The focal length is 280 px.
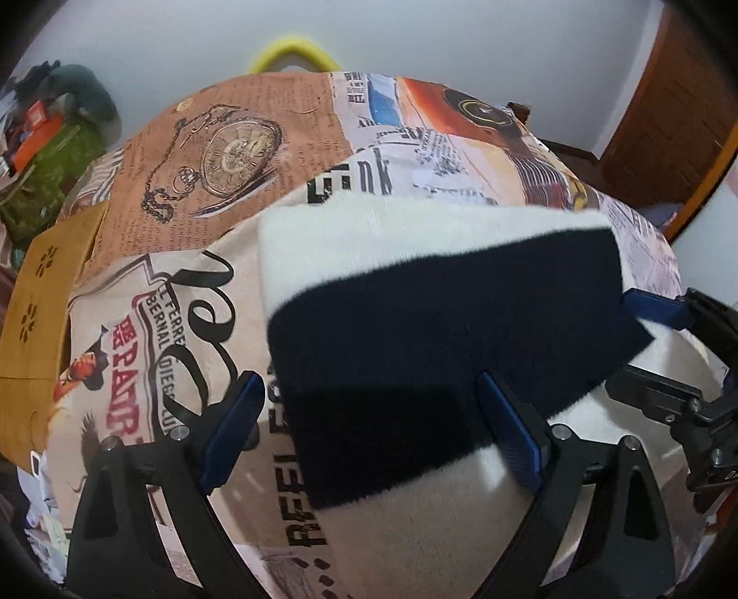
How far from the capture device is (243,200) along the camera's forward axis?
0.991ft

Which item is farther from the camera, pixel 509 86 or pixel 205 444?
pixel 509 86

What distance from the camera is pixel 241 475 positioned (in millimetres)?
133

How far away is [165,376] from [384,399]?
186 mm

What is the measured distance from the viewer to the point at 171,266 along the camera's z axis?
0.870ft

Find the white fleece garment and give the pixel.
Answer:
(415,520)

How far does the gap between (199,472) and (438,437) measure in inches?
3.33

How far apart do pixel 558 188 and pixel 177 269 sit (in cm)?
42.2

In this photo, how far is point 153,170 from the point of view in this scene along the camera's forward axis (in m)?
0.31

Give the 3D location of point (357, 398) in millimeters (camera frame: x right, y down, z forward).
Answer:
(-5, 40, 108)

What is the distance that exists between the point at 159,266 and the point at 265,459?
0.25 meters

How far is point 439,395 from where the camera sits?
10.7cm

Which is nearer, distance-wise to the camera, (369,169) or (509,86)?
(369,169)

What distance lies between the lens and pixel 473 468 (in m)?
0.09

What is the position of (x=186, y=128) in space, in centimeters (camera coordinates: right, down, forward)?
(-29.2, -26.9, 32.0)

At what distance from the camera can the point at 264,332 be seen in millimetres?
190

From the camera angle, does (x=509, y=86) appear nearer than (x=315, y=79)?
No

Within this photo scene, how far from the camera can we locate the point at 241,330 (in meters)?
0.19
